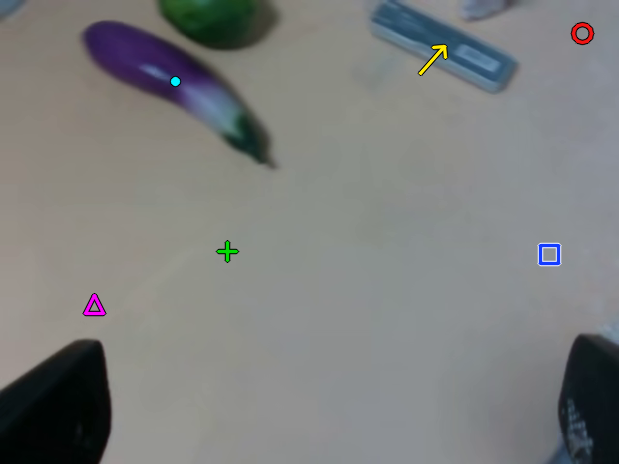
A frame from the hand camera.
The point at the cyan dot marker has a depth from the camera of 47.1 cm.
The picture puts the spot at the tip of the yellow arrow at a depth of 48.4 cm.
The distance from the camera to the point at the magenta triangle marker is 45.5 cm.
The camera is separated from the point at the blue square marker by 44.2 cm.
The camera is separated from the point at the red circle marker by 49.3 cm.
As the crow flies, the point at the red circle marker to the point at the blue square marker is 19.6 cm.
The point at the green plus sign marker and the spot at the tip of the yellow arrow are 24.3 cm apart.
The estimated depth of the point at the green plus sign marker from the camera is 46.0 cm.
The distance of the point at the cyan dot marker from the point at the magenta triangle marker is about 18.7 cm.
